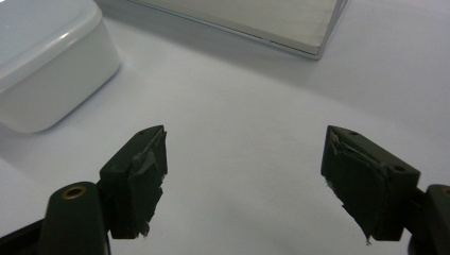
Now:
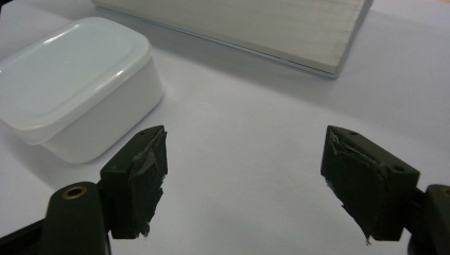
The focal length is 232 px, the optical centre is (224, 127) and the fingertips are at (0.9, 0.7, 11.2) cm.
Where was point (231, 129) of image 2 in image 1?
[204, 108]
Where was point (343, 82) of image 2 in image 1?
[326, 63]
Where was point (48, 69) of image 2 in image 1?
out of view
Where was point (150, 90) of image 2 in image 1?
[105, 59]
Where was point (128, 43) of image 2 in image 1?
[76, 6]
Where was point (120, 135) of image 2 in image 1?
[75, 106]
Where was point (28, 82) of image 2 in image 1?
out of view
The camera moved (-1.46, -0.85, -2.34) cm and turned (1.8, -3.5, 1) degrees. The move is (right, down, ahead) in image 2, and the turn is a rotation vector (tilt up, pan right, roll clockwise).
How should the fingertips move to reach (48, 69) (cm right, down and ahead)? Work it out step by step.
Same point in image 1: out of view, so can't triangulate
Estimated depth ≈ 19.1 cm
Right of the camera ≈ -14.7 cm
Down from the camera ≈ -4.8 cm
From the fingertips = (right, down, depth) - fingertips = (-14.7, -4.8, 19.1) - (0.9, 0.7, 11.2) = (-15.6, -5.5, 7.9) cm
Between the fingers? no
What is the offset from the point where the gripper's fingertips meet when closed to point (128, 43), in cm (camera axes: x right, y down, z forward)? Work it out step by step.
Same point in image 1: (76, 6)
Lens distortion: small
Without the rotation = (76, 6) rotated by (-1.8, 3.5, -1) degrees = (95, 22)
Parallax in x = 95 - 128 = -33 px
Pixels from centre = 95 - 224 = -129 px
Depth = (focal length * move right - pixels from centre * move ahead) / parallax = (232 * (-1.46) - (-129) * (-2.34)) / (-33) = (-338.72 - 301.86) / (-33) = -640.58 / (-33) = 19.4 cm
Right of the camera = (x - centre x) * depth / focal length = (128 - 224) * 19.4 / 232 = -8.0 cm
Down from the camera = (y - centre y) * depth / focal length = (43 - 127) * 19.4 / 232 = -7.0 cm
From the fingertips = (right, down, depth) - fingertips = (-8.0, -7.0, 19.4) - (0.9, 0.7, 11.2) = (-8.9, -7.7, 8.2) cm
Between the fingers? no
